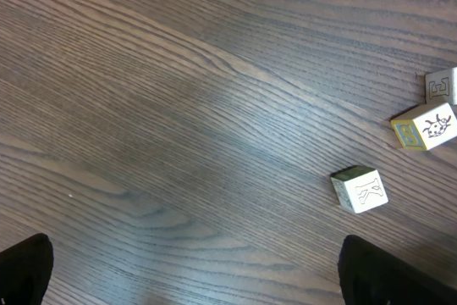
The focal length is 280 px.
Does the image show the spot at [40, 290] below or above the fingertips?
below
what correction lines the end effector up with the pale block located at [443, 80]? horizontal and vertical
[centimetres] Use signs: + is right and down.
+21.4, -2.5
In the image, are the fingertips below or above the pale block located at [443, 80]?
below
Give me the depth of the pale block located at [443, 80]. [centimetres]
23.1
